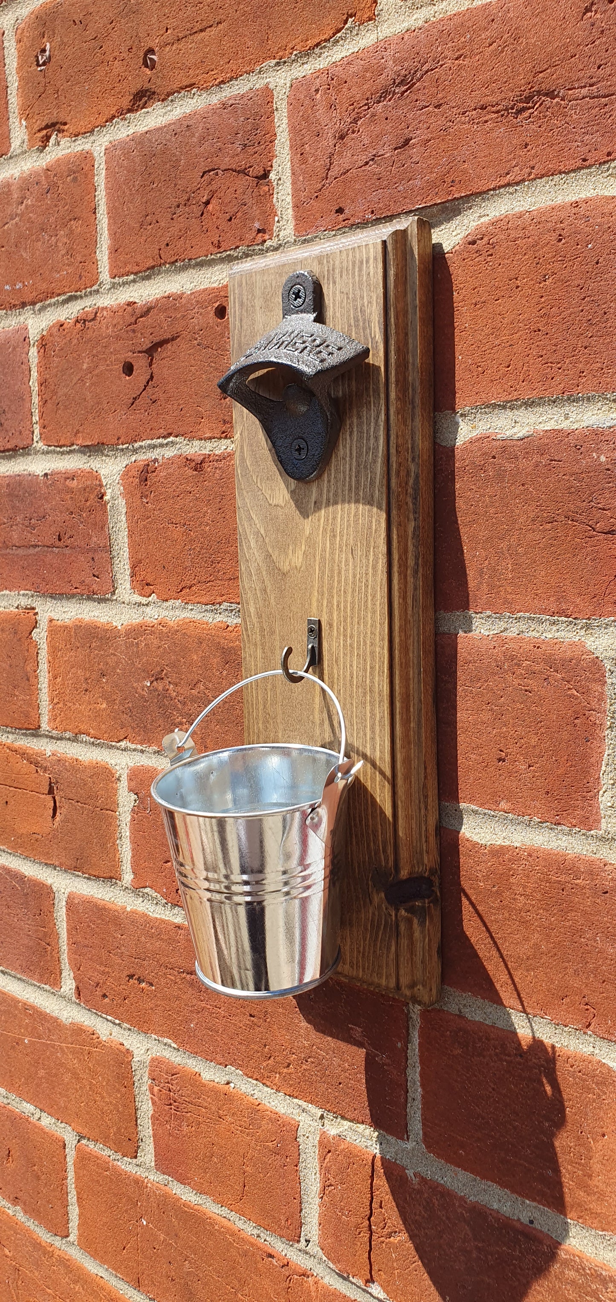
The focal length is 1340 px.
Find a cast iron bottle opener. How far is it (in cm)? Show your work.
Location: (308, 380)
Edges: (292, 477), (302, 271)
Apparent span = √((302 - 292)² + (477 - 271)²) = 206 px
True span ≈ 8.0 cm
Distance from the camera = focal length · true span / apparent span = 1340 · 8.0 / 206 = 52.0 cm
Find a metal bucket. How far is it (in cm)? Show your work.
Location: (259, 857)
Edges: (249, 680), (267, 997)
Apparent span = √((267 - 249)² + (997 - 680)²) = 318 px
True span ≈ 11.8 cm
Distance from the camera = focal length · true span / apparent span = 1340 · 11.8 / 318 = 49.7 cm
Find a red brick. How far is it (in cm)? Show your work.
Location: (241, 1035)
Edges: (69, 941), (405, 1087)
Apparent span = √((405 - 69)² + (1087 - 941)²) = 366 px
True span ≈ 16.9 cm
Distance from the camera = focal length · true span / apparent span = 1340 · 16.9 / 366 = 61.9 cm
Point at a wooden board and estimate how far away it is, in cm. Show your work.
Location: (353, 585)
Edges: (334, 246), (386, 988)
Apparent span = √((386 - 334)² + (988 - 246)²) = 744 px
True span ≈ 29.0 cm
Distance from the camera = focal length · true span / apparent span = 1340 · 29.0 / 744 = 52.2 cm
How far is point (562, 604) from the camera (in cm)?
49.2
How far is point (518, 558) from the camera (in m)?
0.501
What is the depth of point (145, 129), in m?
0.612
